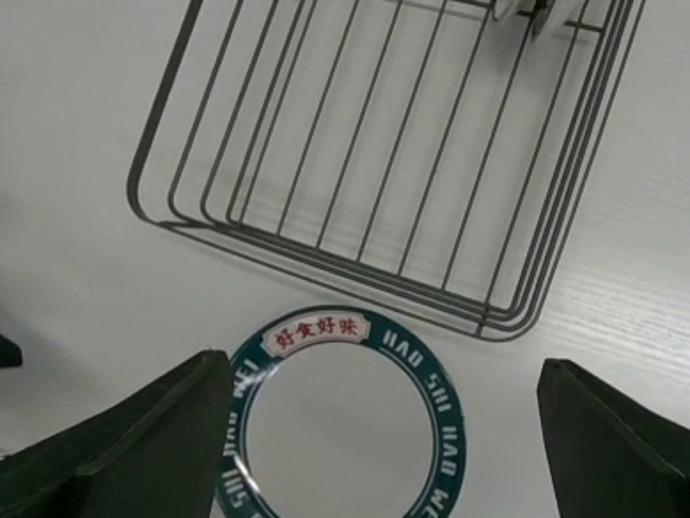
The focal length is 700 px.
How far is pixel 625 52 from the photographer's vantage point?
0.444 meters

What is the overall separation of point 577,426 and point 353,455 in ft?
1.195

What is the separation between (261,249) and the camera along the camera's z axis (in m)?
0.504

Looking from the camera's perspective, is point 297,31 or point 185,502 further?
point 297,31

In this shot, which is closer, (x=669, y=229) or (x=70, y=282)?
(x=669, y=229)

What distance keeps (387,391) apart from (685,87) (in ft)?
0.905

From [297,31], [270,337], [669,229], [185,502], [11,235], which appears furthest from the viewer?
[11,235]

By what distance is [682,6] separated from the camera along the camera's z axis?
17.35 inches

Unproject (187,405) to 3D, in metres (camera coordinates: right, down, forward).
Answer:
(-0.026, 0.025, 0.119)

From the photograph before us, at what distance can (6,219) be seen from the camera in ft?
1.874

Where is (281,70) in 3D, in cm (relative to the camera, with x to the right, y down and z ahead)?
(-4.6, -13.9, 51.9)

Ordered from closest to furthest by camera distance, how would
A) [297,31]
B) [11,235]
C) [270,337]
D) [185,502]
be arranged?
[185,502] → [270,337] → [297,31] → [11,235]

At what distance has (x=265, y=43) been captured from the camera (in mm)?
527

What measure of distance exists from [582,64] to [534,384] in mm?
211

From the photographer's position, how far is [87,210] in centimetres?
55.1

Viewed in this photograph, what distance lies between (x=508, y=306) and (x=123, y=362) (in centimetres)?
28.3

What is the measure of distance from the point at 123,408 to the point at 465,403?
363 mm

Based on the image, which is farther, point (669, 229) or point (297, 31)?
point (297, 31)

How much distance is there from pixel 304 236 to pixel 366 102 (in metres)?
0.104

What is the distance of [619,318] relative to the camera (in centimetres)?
42.7

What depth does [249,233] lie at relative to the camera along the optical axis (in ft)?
1.657

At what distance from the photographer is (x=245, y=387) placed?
489 mm

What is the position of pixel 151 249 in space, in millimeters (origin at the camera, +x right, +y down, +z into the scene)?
(-143, -7, 530)
